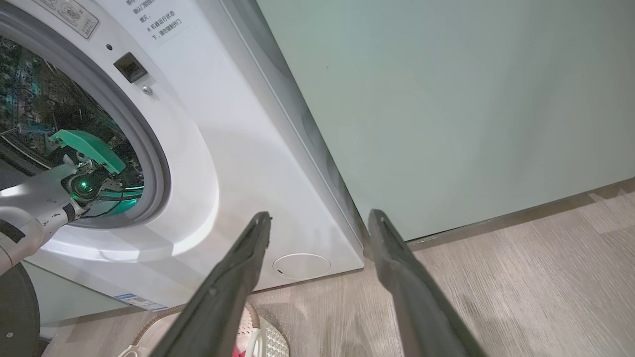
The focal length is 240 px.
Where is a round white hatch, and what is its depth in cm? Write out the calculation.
Pixel: (301, 266)
Opposite edges: (272, 267), (330, 267)
Apparent span = 330 - 272 = 58 px
Physical span ~ 11.3 cm
Distance = focal length * physical span / apparent span = 240 * 11.3 / 58 = 46.8 cm
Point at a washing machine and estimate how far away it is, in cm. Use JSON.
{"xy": [238, 149], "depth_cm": 27.2}
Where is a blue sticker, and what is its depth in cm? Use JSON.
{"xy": [134, 300], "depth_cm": 58.6}
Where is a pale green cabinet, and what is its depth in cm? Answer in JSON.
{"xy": [446, 99], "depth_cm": 24.5}
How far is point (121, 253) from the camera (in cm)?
44.4
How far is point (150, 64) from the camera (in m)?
0.222
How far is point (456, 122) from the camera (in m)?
0.265
